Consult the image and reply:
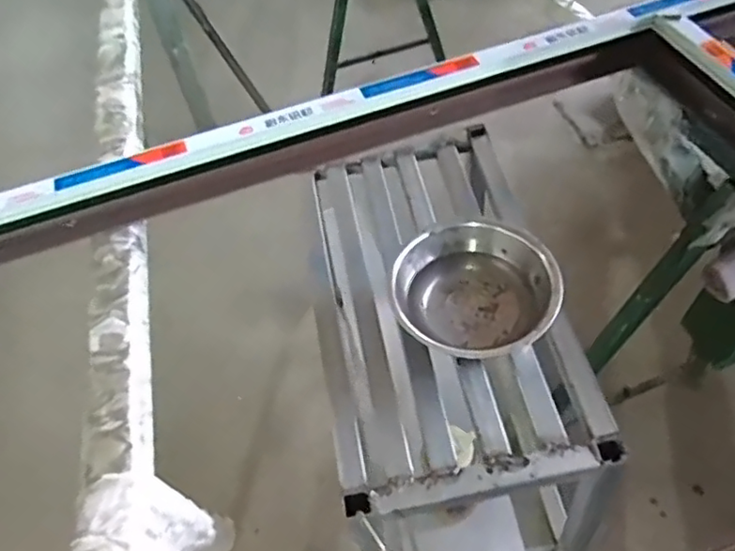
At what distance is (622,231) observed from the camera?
1695mm

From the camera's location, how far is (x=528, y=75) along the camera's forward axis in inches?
32.78

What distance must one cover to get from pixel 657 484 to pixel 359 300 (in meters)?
0.89

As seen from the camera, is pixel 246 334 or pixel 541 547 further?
pixel 246 334

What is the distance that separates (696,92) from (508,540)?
726 millimetres

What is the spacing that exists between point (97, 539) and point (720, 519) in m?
1.28

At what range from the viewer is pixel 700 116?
79.7cm

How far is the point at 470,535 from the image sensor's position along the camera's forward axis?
99.7 centimetres

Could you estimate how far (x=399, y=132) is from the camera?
2.767 ft

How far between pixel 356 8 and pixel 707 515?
2.04 metres

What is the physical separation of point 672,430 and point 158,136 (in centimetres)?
166.6

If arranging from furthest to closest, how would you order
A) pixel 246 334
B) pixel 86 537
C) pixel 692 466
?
pixel 246 334, pixel 692 466, pixel 86 537

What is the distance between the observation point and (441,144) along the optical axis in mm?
972

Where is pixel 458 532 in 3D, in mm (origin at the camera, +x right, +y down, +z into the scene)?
(150, 424, 1001)

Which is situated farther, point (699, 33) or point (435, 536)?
point (435, 536)

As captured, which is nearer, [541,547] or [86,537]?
[86,537]

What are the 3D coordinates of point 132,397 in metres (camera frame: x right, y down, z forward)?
(-0.243, 0.126, 0.627)

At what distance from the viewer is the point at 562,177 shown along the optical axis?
1.70 meters

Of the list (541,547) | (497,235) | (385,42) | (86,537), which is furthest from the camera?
(385,42)

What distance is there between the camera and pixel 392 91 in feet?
2.56

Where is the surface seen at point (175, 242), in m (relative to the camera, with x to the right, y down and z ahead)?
(-0.498, -0.085, 1.570)

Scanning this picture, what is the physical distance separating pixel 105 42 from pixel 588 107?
5.858 feet

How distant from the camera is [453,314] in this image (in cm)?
76.0
